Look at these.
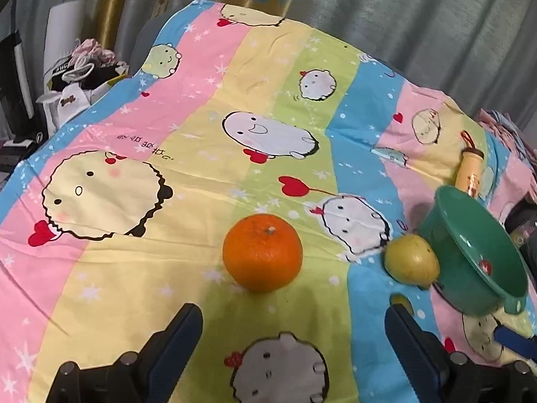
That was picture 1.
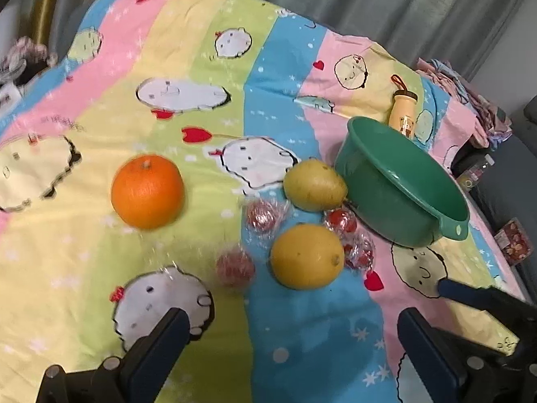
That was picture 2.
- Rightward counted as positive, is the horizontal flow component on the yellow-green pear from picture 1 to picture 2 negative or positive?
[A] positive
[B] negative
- [B]
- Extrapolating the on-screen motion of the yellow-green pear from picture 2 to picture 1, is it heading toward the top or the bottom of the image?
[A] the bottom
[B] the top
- [A]
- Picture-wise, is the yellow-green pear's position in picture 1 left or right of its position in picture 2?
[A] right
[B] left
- [A]
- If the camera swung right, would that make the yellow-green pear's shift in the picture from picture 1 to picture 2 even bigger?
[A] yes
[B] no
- [A]
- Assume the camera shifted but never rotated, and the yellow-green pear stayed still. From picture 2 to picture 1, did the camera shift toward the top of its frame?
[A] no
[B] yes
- [B]
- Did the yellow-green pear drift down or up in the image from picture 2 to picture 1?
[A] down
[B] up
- [A]
